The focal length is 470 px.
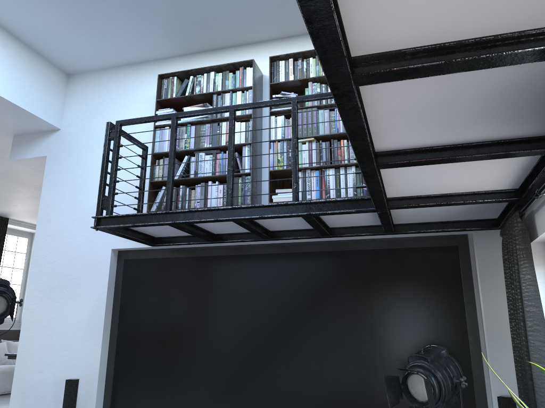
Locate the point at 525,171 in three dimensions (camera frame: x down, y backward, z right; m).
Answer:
(-0.08, -2.60, 1.39)

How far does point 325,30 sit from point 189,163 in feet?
11.2

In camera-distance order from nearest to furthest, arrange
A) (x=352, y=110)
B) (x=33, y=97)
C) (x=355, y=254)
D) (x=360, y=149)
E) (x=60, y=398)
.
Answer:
(x=352, y=110), (x=360, y=149), (x=355, y=254), (x=60, y=398), (x=33, y=97)

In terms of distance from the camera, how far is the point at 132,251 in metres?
4.80

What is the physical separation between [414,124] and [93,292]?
3802 millimetres

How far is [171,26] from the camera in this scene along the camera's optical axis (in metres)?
4.66

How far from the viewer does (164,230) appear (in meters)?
4.24

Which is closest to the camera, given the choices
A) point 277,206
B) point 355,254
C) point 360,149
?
point 360,149

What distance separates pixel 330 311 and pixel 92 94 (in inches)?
141

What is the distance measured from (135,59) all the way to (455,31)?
14.7 feet

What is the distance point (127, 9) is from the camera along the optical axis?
4416 mm

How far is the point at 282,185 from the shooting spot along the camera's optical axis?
4.38 m

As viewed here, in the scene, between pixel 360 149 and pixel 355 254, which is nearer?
pixel 360 149

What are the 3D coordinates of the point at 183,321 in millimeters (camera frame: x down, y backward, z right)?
(1285, -4430, -837)

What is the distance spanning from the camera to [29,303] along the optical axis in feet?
15.9

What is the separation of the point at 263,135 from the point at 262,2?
4.02ft

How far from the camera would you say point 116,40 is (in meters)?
4.89

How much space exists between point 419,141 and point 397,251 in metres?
2.06

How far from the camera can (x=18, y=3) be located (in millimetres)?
4347

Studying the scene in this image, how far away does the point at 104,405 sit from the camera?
4421 mm

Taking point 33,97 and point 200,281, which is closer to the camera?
point 200,281

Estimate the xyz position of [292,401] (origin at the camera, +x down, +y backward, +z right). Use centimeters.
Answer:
(182, -395, 17)

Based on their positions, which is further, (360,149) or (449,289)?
(449,289)
